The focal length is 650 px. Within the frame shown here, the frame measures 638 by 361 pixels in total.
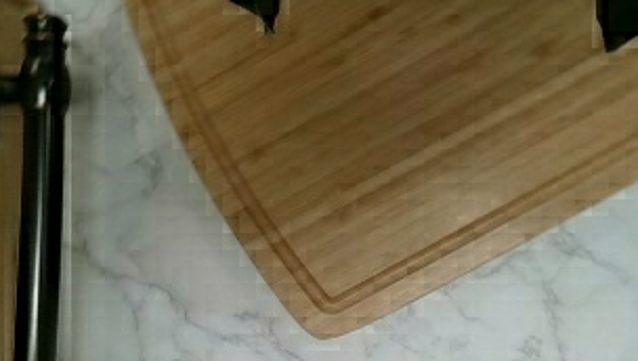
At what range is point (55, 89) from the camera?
35.9cm

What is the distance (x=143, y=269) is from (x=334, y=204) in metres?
0.14

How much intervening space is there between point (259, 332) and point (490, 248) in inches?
6.07

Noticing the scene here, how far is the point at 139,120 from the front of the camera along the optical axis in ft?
1.45

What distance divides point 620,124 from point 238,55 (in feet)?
0.80

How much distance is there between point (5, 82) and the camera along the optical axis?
1.188ft

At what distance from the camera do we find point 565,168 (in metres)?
0.40

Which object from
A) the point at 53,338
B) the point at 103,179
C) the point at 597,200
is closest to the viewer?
the point at 53,338

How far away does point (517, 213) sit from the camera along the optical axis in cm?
39.7

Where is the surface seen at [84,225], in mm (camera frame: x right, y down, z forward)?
(-159, 31, 440)

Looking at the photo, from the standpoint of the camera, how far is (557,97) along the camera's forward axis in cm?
40.1

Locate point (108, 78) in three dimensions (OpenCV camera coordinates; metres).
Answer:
(-0.147, -0.071, 0.448)

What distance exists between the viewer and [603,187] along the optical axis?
39.2 cm

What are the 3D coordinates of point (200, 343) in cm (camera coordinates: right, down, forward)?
(-7.7, 10.5, 42.2)

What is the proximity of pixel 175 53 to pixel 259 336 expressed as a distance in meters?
0.20

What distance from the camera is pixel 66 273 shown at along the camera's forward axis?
43.8 centimetres

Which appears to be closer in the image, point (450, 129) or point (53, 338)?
point (53, 338)

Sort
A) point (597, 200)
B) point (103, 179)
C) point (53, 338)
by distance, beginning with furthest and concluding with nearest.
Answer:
1. point (103, 179)
2. point (597, 200)
3. point (53, 338)

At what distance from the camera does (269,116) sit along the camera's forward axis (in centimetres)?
41.9

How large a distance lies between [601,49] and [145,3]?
0.980 feet

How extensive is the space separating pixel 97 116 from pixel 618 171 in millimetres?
339

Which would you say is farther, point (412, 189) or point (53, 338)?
point (412, 189)
